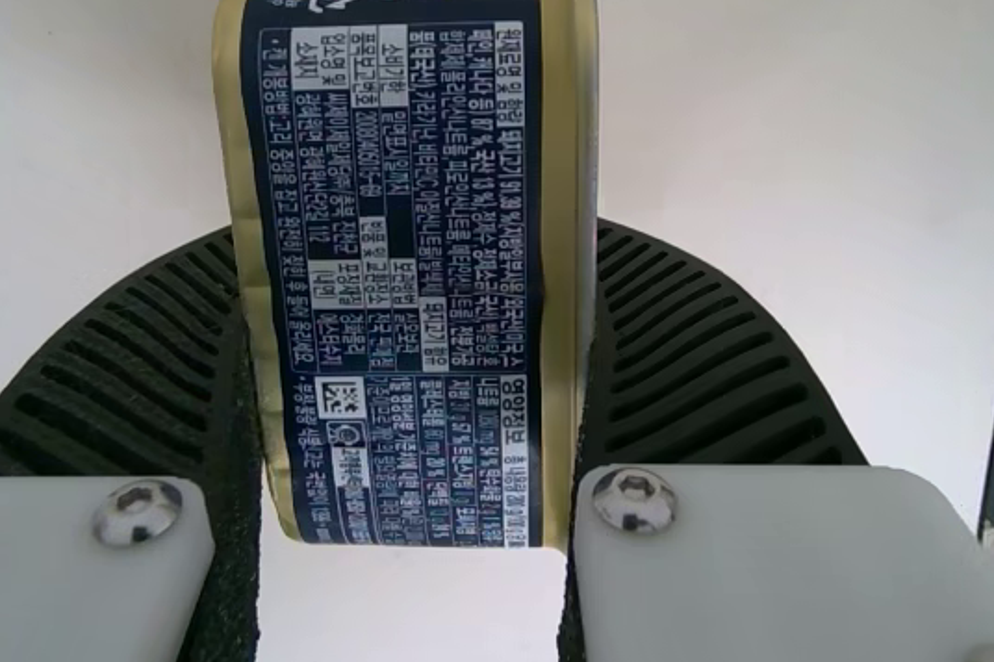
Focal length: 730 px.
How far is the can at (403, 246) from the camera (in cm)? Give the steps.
True size ≈ 4.5 cm
Opposite edges: (236, 246), (594, 246)
Apparent size = 594 − 236 = 358 px
Distance = focal length × true size ÷ apparent size = 730 × 4.5 ÷ 358 = 9.2 cm
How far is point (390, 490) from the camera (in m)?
0.10
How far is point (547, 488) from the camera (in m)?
0.10
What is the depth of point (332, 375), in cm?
9.7
